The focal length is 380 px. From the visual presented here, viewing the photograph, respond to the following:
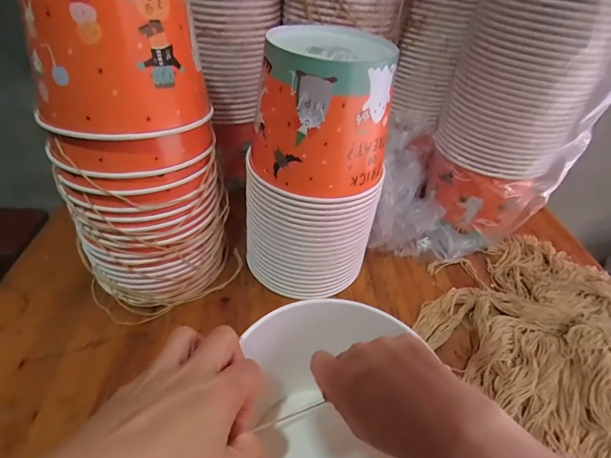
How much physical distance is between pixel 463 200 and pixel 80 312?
538mm

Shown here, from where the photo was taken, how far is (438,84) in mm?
573

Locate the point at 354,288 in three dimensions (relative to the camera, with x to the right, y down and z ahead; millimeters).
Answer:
(68, 83, 519)

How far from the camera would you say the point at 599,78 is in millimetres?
444

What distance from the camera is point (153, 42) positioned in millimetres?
313

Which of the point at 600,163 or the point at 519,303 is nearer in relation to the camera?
the point at 519,303

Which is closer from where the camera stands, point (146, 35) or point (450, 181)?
point (146, 35)

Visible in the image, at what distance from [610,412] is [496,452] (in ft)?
0.84

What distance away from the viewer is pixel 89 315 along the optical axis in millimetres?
448

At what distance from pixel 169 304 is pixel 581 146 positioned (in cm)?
56.3

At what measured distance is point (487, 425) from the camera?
210 millimetres

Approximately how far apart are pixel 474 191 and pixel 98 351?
0.53 m

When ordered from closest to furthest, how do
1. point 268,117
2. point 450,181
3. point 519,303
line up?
point 268,117
point 519,303
point 450,181

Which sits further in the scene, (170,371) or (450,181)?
(450,181)

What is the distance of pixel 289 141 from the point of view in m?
0.37

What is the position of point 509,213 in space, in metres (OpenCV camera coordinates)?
(0.306, -0.024, 0.562)

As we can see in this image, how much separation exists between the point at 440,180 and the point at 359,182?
0.24 metres

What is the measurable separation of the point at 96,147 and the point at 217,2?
26.0 cm

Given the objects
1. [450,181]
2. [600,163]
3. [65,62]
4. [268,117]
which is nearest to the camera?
[65,62]

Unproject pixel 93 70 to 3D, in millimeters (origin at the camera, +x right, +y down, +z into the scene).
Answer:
(-171, -128, 303)

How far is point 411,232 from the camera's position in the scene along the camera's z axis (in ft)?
1.80

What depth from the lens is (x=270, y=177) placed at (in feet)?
1.31

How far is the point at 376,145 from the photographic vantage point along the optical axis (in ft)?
1.28
